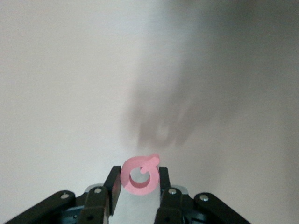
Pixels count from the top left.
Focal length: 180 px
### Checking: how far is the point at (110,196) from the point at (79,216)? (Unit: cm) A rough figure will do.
4 centimeters

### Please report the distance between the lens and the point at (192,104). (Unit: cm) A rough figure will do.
19 centimeters

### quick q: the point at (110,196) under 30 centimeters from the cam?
yes

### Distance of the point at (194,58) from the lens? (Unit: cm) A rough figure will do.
18 centimeters

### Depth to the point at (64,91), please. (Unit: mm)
196 millimeters

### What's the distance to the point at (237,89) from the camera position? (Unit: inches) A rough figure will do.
7 inches

